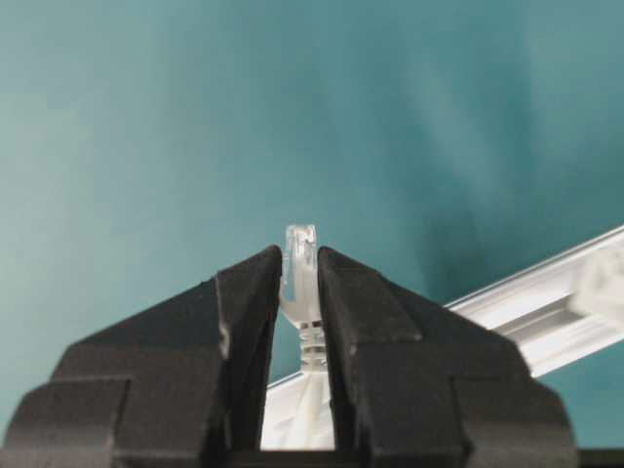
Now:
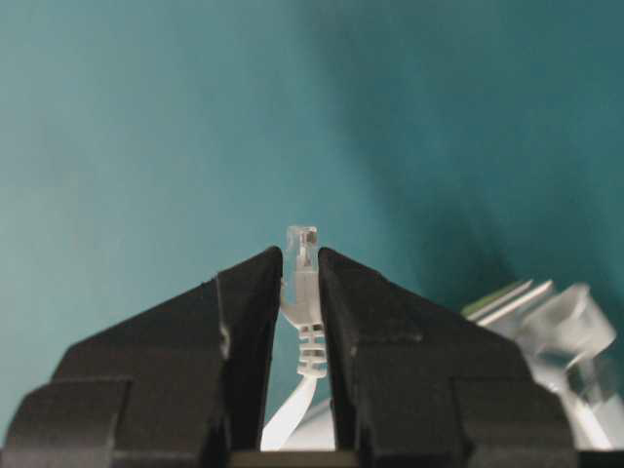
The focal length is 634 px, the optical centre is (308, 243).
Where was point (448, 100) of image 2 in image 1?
out of view
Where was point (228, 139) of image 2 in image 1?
out of view
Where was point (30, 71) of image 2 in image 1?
out of view
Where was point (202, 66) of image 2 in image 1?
out of view
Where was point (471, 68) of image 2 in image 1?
out of view
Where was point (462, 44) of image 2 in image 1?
out of view
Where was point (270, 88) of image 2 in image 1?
out of view
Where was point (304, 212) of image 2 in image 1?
out of view
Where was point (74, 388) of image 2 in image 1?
on the gripper
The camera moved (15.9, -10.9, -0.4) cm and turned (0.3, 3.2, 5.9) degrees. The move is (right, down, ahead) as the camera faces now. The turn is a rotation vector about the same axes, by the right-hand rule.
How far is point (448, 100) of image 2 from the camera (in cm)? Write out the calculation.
In image 1: out of view, so can't triangulate
Estimated depth ≈ 22.9 cm
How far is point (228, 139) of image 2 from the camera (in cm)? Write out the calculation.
In image 1: out of view, so can't triangulate
Estimated depth ≈ 23.5 cm
